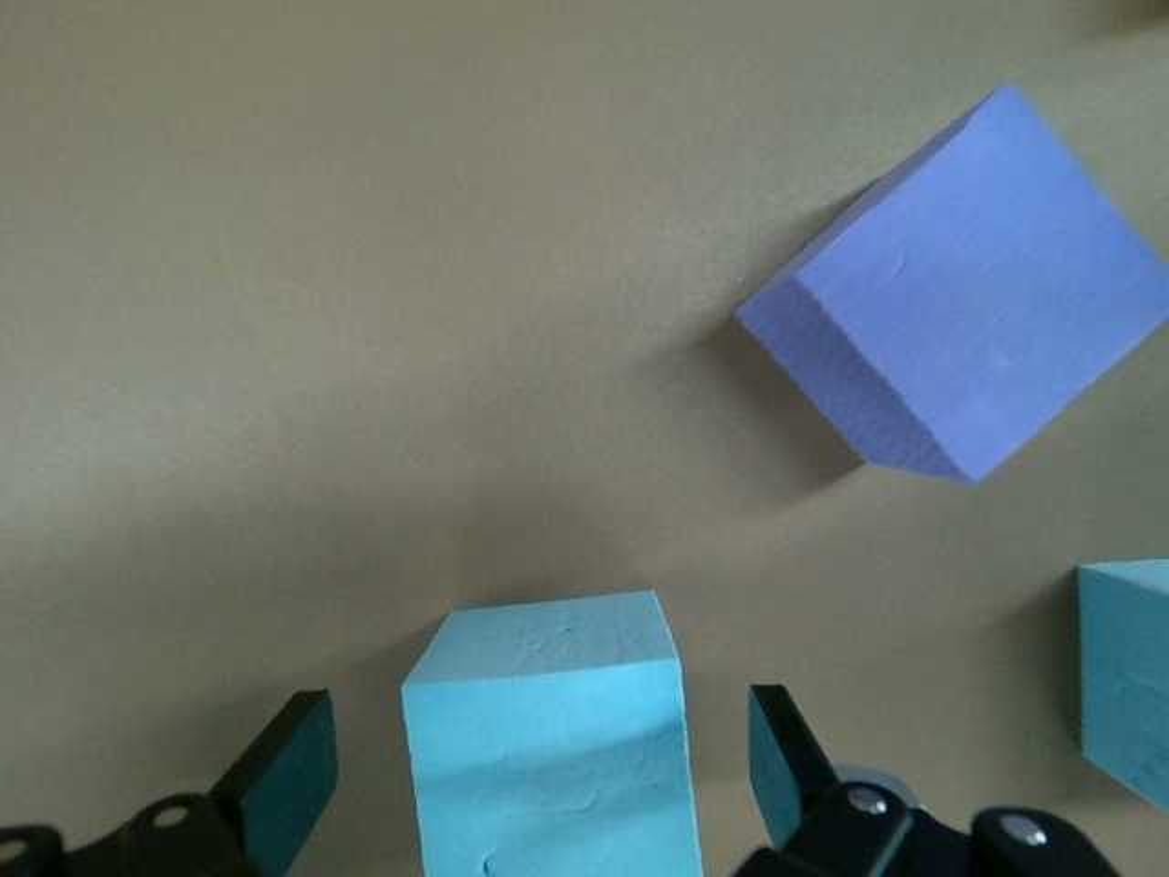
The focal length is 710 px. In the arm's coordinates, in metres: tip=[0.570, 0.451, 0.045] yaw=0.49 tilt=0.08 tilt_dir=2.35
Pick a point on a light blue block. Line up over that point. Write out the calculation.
Light blue block: at (550, 750)
Where the gripper would land: (542, 698)
Error right in the image ≈ 0.003 m
Error up in the image ≈ -0.003 m
Image right, in the arm's axes = (cos(yaw), sin(yaw)) = (cos(0.49), sin(0.49)) = (0.882, 0.471)
Image up, in the arm's axes = (-sin(yaw), cos(yaw)) = (-0.471, 0.882)
Move = error right · image right + error up · image up = 0.003 · (0.882, 0.471) + (-0.003) · (-0.471, 0.882) = (0.004, -0.001) m
New position = tip + move = (0.570, 0.451) + (0.004, -0.001) = (0.574, 0.450) m
Distance to move = √(0.004² + (-0.001)²) = 0.004 m
Already lined up (within 0.02 m)? 0.004 < 0.02, so yes
